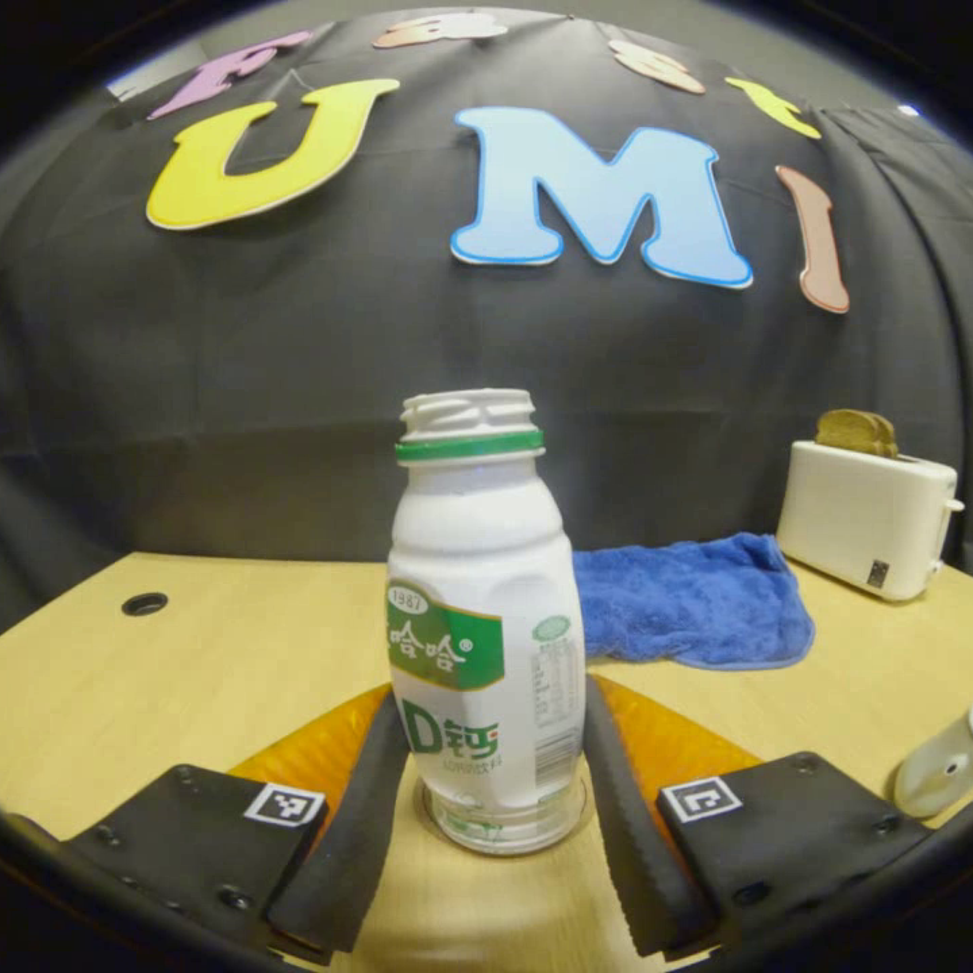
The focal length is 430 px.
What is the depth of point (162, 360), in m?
0.369
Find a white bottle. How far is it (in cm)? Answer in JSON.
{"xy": [485, 626], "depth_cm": 9.2}
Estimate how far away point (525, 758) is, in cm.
9.9
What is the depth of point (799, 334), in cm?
44.4
